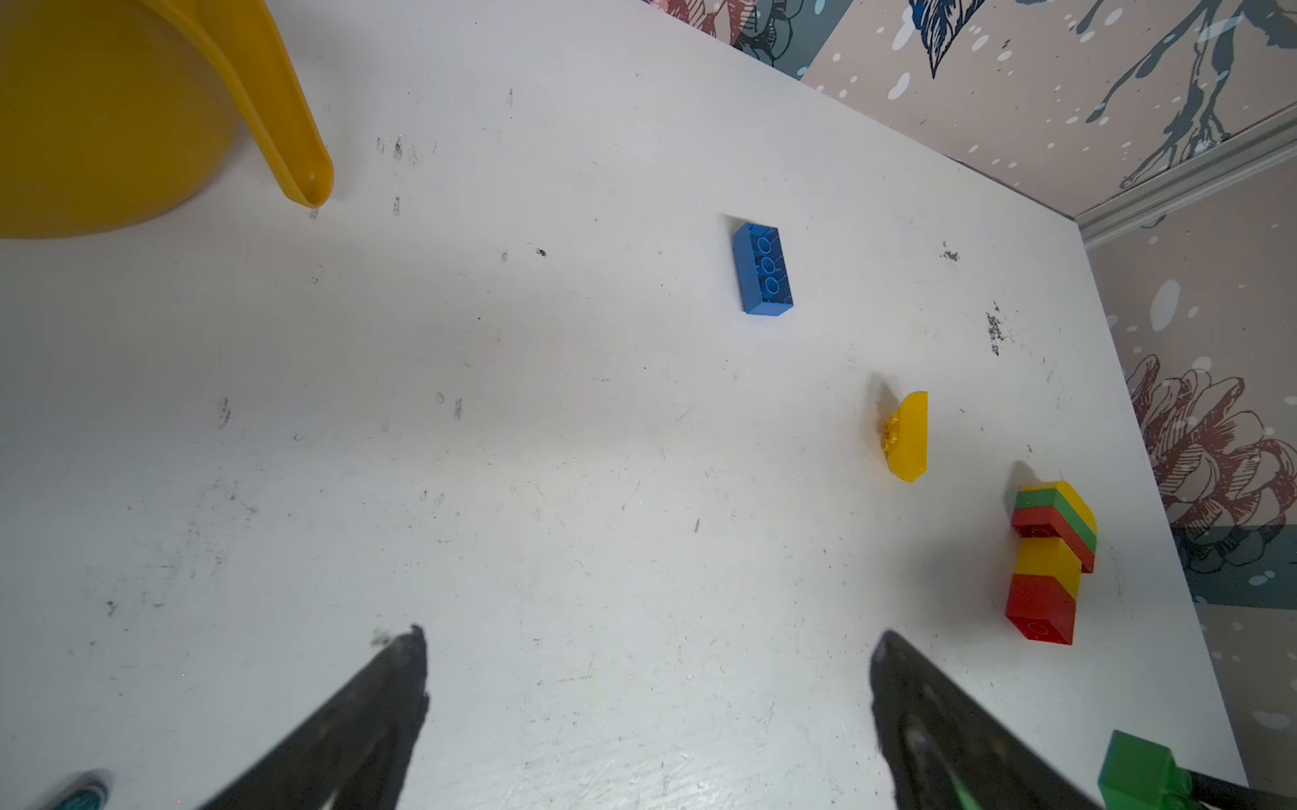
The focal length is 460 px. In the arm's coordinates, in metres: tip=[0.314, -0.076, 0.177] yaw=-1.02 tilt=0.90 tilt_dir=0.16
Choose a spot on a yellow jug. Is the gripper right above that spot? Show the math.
Yellow jug: at (132, 82)
Where the gripper would land: (508, 604)
Offset right in the image ≈ -0.158 m
Offset up in the image ≈ 0.166 m
Image right, in the arm's axes = (cos(yaw), sin(yaw)) = (cos(-1.02), sin(-1.02)) = (0.523, -0.852)
Image up, in the arm's axes = (-sin(yaw), cos(yaw)) = (0.852, 0.523)
Move = offset right * image right + offset up * image up = -0.158 * (0.523, -0.852) + 0.166 * (0.852, 0.523) = (0.059, 0.221) m
Target = tip + move = (0.314, -0.076) + (0.059, 0.221) = (0.373, 0.145) m
Distance to move = sqrt(0.059^2 + 0.221^2) = 0.229 m
Lined up (within 0.02 m)? 0.229 >= 0.02, so no
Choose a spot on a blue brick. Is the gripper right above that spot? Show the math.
Blue brick: at (758, 251)
Where the gripper would land: (508, 604)
Offset right in the image ≈ 0.160 m
Offset up in the image ≈ 0.230 m
Image right, in the arm's axes = (cos(yaw), sin(yaw)) = (cos(-1.02), sin(-1.02)) = (0.523, -0.852)
Image up, in the arm's axes = (-sin(yaw), cos(yaw)) = (0.852, 0.523)
Move = offset right * image right + offset up * image up = 0.160 * (0.523, -0.852) + 0.230 * (0.852, 0.523) = (0.280, -0.016) m
Target = tip + move = (0.314, -0.076) + (0.280, -0.016) = (0.594, -0.092) m
Distance to move = sqrt(0.280^2 + (-0.016)^2) = 0.280 m
Lined up (within 0.02 m)? 0.280 >= 0.02, so no
